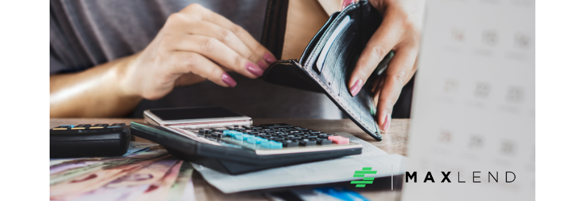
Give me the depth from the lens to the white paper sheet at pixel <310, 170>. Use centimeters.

I'd estimate 28.3 centimeters.

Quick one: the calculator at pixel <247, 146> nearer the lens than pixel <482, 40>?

No

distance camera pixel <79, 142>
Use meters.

It's about 0.326 meters away.

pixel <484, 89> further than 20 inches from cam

No

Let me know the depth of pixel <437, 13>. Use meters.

The depth is 0.182 meters.

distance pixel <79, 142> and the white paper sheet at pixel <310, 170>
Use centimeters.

My estimate is 20.5 centimeters.

